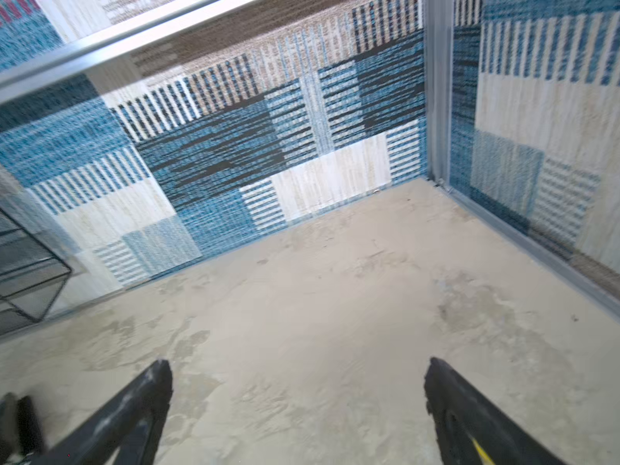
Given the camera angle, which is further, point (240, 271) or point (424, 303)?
point (240, 271)

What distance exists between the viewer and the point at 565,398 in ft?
0.82

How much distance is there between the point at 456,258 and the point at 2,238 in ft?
2.68

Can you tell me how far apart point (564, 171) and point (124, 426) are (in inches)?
19.14

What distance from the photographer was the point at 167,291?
1.715 ft

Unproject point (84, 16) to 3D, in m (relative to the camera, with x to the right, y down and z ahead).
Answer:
(-0.324, -0.289, 0.358)

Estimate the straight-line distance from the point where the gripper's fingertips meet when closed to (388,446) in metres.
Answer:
0.23

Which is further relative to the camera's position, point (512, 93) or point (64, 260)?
point (64, 260)

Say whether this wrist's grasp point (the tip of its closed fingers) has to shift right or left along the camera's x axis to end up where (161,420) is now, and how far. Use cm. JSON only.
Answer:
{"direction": "left", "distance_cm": 4.5}

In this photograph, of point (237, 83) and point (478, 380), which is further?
point (237, 83)

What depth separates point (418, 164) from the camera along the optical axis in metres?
0.60

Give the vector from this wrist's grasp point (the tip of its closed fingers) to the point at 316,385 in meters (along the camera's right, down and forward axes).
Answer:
(0.012, 0.121, 0.220)

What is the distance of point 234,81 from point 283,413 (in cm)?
47.3

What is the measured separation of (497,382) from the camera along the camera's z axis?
0.27 metres

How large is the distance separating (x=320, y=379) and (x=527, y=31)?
0.47 metres

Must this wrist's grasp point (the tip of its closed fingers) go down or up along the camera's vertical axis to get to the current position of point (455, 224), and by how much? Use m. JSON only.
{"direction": "up", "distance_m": 0.062}

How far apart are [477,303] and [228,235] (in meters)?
0.48

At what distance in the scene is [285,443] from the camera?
279 millimetres

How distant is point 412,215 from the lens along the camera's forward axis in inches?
19.37

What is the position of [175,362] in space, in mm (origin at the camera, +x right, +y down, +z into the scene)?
(-204, 185, 390)

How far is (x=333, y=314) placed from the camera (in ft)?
1.25

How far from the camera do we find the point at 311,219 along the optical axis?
0.61 m

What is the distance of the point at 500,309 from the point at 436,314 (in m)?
0.07

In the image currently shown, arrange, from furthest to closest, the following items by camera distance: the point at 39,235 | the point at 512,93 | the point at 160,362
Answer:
the point at 39,235 → the point at 512,93 → the point at 160,362

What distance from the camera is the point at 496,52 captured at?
14.97 inches

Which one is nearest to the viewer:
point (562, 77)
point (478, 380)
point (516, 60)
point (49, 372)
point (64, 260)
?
point (478, 380)

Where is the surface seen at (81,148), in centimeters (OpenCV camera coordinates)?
(-40.4, -14.0, 44.4)
